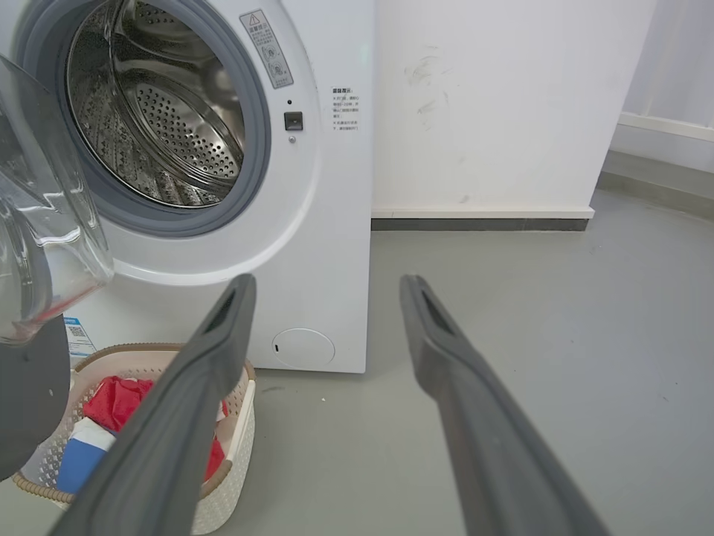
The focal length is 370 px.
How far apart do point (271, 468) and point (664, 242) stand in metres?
1.228

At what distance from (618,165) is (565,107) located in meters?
0.691

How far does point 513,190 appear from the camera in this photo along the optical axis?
1.105 meters

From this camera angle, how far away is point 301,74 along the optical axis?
0.411 m

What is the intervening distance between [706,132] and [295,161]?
1.591 metres

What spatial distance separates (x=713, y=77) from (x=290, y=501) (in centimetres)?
177.5

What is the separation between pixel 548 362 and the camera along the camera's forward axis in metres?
0.759

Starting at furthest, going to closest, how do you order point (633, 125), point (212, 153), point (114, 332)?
point (633, 125)
point (212, 153)
point (114, 332)

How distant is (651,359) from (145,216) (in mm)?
971

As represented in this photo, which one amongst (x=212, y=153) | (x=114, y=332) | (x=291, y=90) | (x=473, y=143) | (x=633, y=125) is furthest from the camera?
(x=633, y=125)

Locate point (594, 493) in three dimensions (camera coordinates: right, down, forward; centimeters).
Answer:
(34.4, 32.7, 55.6)

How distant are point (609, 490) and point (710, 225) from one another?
1.079m

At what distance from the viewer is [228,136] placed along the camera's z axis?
815 millimetres

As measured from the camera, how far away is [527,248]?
1101mm

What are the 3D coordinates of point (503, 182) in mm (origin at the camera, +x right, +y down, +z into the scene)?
(415, -246, 1091)

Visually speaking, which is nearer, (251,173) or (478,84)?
(251,173)

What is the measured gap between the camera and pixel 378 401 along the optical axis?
0.674 metres

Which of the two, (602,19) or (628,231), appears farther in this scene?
(628,231)

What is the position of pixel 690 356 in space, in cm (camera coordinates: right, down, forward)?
(66.1, 17.7, 77.0)

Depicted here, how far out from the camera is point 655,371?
0.741 meters

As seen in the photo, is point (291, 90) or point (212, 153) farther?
point (212, 153)

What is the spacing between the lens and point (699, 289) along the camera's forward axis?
0.946 m

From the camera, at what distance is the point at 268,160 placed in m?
0.473
